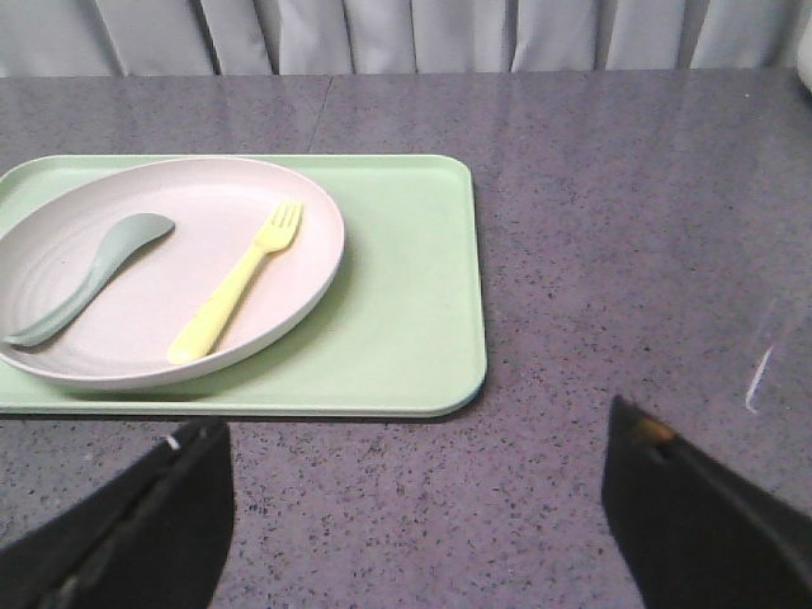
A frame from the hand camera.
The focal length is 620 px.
Which word, left or right, makes 'the grey-green spoon at (131, 234) is not to the ___ of the gripper' false from the camera's view?
Answer: left
In a 1x2 grid whose cells are indexed by decreasing x, which cell contains the grey-green spoon at (131, 234), column 1 or column 0?
Answer: column 1
If the fork at (201, 333) were pushed directly away from the centre of the photo, which way would it move in the image, right or left?
Answer: left
